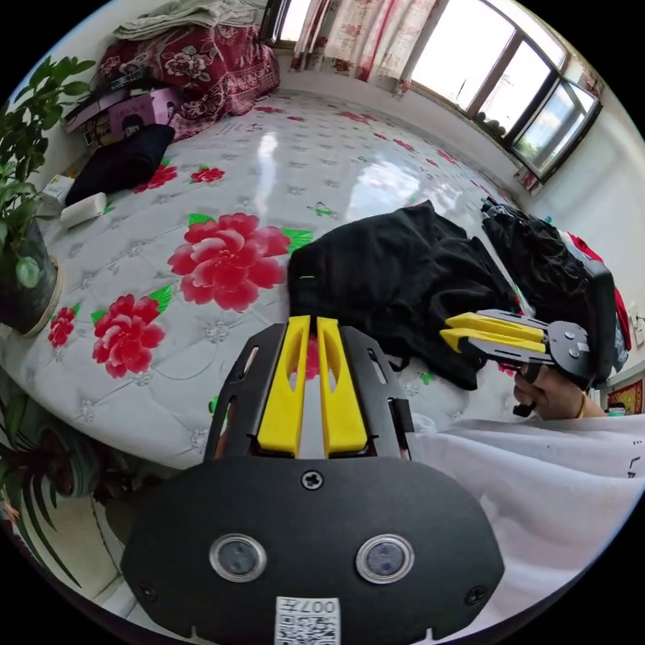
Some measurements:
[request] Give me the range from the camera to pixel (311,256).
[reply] 29 centimeters
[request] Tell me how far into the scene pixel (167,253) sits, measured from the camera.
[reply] 27 centimeters
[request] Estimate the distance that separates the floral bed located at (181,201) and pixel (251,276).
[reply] 24 centimeters
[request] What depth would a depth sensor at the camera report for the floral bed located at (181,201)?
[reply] 31 centimeters
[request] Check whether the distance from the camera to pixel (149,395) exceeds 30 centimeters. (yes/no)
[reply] No
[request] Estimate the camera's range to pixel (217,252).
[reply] 29 centimeters
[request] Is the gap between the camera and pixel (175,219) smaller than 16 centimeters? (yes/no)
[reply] No
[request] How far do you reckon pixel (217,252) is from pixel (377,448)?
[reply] 33 centimeters
